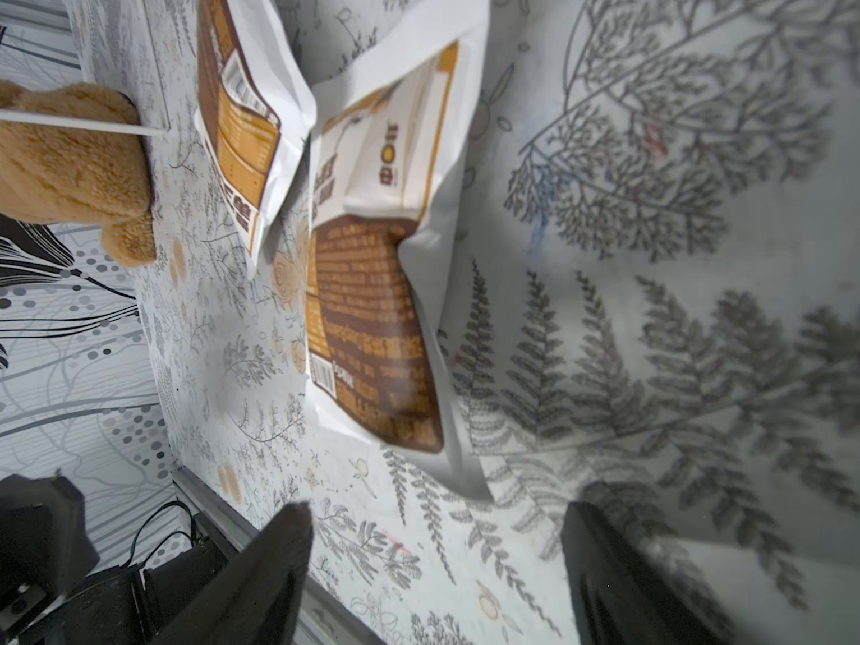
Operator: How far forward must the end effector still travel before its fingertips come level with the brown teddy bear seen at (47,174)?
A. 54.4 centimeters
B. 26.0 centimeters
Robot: B
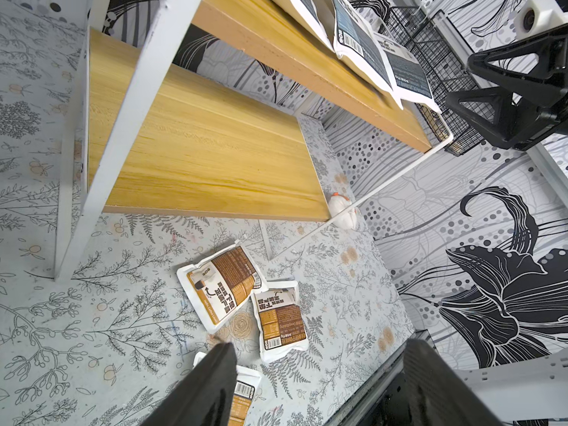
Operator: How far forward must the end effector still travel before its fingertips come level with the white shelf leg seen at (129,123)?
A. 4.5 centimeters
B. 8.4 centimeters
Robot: B
